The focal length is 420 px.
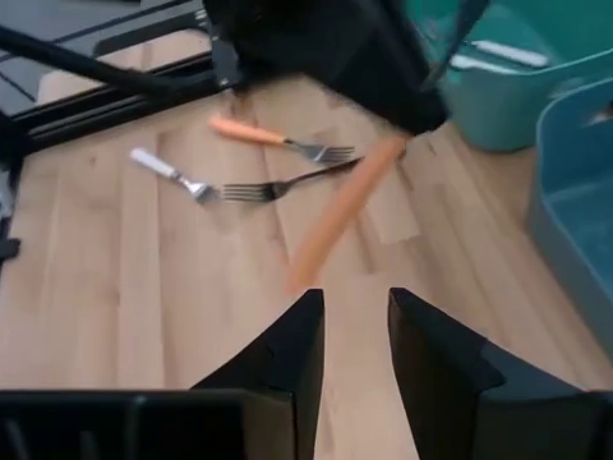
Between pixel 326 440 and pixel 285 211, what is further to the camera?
pixel 285 211

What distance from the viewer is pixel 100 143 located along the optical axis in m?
0.577

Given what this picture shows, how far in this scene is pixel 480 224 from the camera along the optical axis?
398 mm

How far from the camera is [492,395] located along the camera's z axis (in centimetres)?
5.7

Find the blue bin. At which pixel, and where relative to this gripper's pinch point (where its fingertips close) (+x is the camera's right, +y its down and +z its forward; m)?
(612,179), offset (0.283, -0.068, 0.280)

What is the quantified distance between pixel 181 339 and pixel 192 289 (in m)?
0.052

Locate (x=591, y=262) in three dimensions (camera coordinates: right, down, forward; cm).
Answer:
(25.2, 2.9, 35.4)

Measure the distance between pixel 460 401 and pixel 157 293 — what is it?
0.409 meters

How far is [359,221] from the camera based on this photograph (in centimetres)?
42.8

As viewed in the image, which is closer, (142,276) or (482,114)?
(482,114)

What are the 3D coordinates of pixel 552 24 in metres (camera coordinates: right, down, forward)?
(0.294, -0.244, 0.480)

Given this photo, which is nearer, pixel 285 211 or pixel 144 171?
pixel 285 211

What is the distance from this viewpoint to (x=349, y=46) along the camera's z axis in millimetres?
144

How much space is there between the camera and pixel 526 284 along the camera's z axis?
358 millimetres

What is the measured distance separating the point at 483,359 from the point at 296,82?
0.543 m

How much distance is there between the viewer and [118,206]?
50.8cm

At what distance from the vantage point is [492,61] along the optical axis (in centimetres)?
50.6

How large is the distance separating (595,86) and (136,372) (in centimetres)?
46.0
